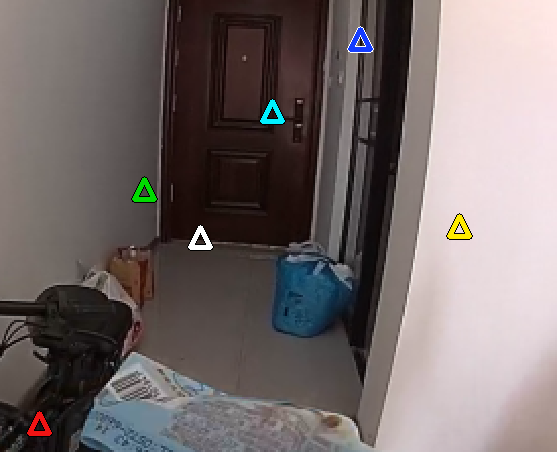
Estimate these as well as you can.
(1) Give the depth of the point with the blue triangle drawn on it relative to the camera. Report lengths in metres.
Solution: 2.93 meters
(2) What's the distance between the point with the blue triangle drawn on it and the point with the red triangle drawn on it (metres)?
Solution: 2.68 meters
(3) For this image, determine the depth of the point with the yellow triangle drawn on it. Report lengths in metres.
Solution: 1.36 meters
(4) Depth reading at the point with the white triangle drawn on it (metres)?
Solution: 4.17 meters
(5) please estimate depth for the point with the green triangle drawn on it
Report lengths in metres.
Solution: 3.65 meters
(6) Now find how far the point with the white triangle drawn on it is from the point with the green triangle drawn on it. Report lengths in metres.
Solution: 0.72 meters
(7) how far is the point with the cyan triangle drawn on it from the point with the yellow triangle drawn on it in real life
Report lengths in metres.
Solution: 2.80 meters
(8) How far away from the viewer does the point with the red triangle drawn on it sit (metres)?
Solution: 0.98 meters
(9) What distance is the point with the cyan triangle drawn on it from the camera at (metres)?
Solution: 3.97 meters
